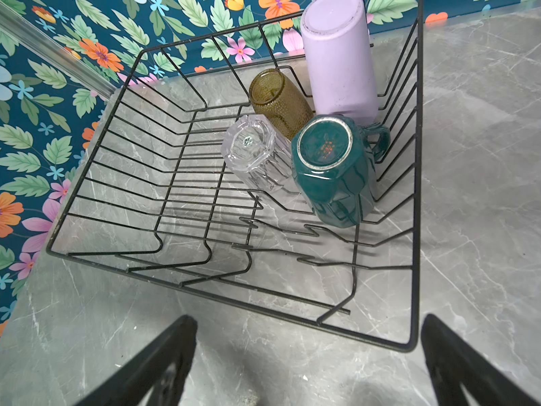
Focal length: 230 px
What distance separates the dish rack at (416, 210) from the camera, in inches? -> 6.1 in
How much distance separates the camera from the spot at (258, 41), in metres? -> 0.468 m
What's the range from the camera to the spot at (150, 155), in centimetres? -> 53.2 cm
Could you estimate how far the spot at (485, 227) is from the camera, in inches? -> 8.5 in
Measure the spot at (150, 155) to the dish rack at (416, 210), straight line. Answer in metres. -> 0.531 m
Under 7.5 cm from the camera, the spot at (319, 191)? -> No
